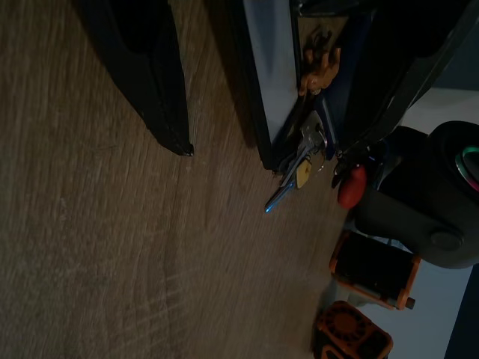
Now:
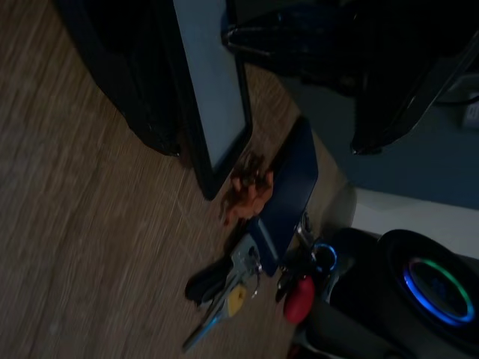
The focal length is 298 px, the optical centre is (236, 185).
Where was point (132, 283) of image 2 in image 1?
[232, 143]
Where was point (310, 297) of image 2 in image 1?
[362, 184]
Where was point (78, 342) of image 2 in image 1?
[201, 183]
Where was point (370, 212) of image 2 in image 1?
[421, 110]
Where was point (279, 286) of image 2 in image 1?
[335, 173]
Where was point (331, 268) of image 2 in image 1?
[384, 157]
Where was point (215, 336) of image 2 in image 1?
[286, 205]
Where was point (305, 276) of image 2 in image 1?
[358, 165]
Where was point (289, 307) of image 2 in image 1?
[342, 193]
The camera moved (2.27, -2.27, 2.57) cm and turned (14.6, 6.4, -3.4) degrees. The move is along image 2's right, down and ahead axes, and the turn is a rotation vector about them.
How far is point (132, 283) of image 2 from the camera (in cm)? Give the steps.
In image 1: (232, 143)
Lens distortion: small
With the camera's turn undone = (232, 143) rotated by (-14.6, -6.4, 3.4) degrees = (199, 218)
Disparity in x = 199 - 132 = 67 px
Pixels from centre = 199 - 236 = -37 px
Depth = (focal length × move right - pixels from centre × move ahead) / disparity = (298 × 2.27 - (-37) × 2.57) / 67 = (676.46 - (-95.09)) / 67 = 771.55 / 67 = 11.5 cm
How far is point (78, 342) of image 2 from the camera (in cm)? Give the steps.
In image 1: (201, 183)
Lens distortion: small
With the camera's turn undone = (201, 183) rotated by (-14.6, -6.4, 3.4) degrees = (163, 258)
Disparity in x = 163 - 78 = 85 px
Pixels from centre = 163 - 236 = -73 px
Depth = (focal length × move right - pixels from centre × move ahead) / disparity = (298 × 2.27 - (-73) × 2.57) / 85 = (676.46 - (-187.61)) / 85 = 864.07 / 85 = 10.2 cm
